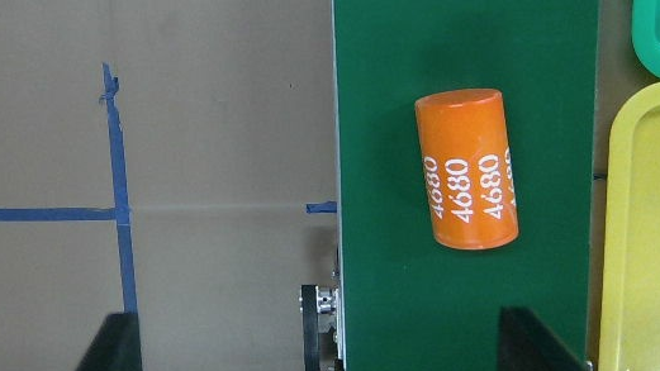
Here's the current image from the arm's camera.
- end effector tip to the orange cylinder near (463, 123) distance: 0.18 m.
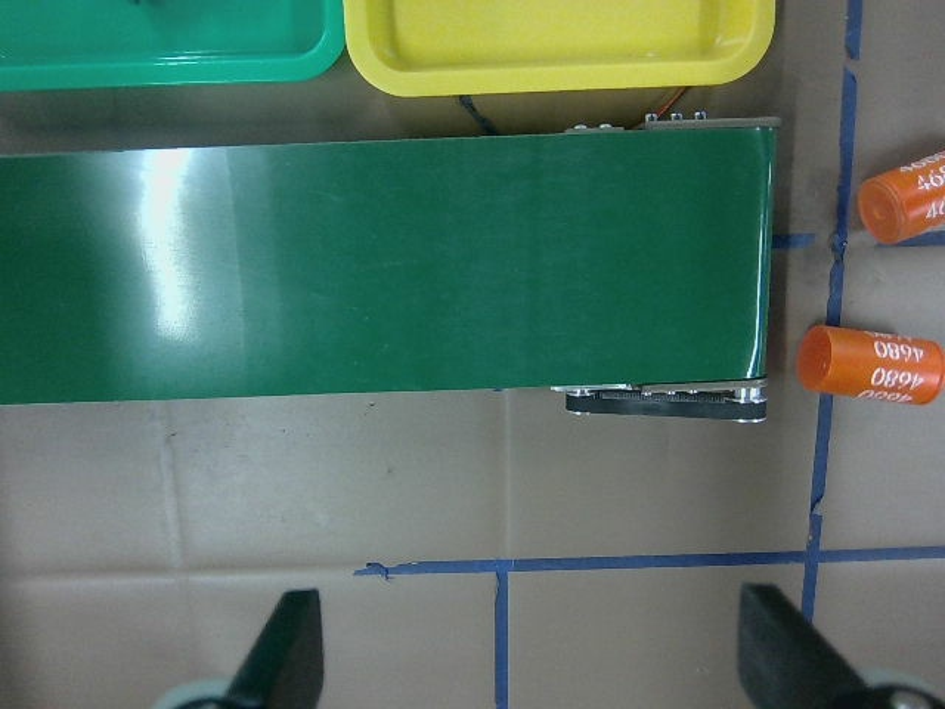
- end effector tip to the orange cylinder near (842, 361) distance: 0.38 m.
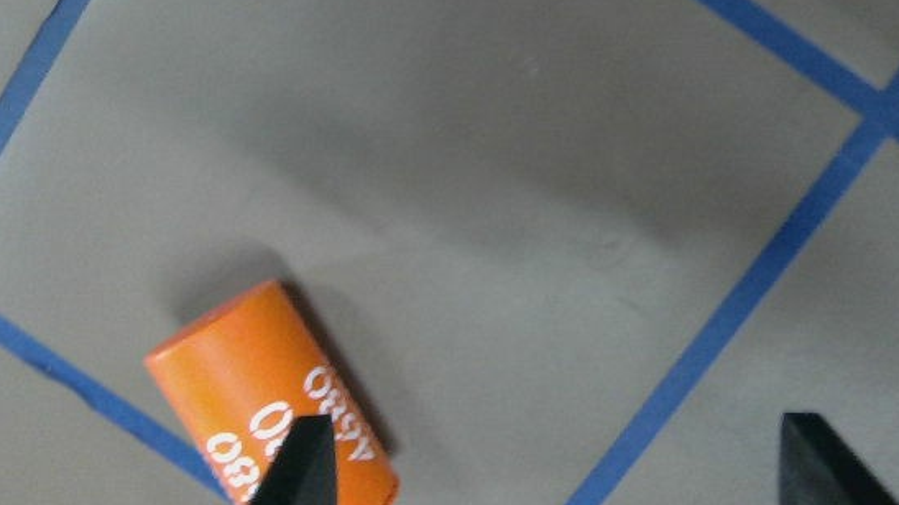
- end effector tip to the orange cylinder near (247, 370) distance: 0.11 m.
